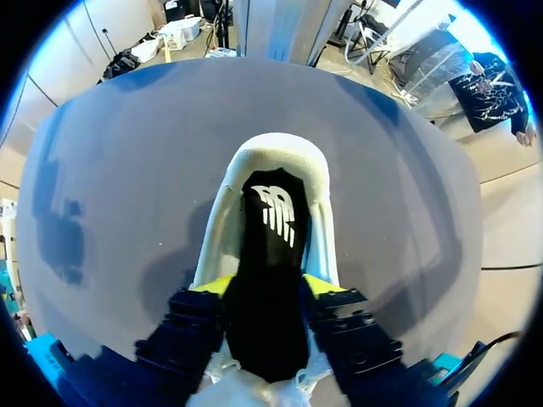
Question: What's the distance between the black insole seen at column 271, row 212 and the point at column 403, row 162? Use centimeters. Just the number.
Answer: 25.0

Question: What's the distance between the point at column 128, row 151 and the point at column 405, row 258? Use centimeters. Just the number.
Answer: 41.8

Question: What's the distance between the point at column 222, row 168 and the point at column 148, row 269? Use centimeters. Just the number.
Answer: 14.4

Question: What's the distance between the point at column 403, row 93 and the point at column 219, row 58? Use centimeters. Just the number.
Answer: 231.3

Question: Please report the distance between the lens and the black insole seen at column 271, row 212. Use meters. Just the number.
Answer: 0.133

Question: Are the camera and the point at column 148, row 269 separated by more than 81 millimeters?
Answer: yes

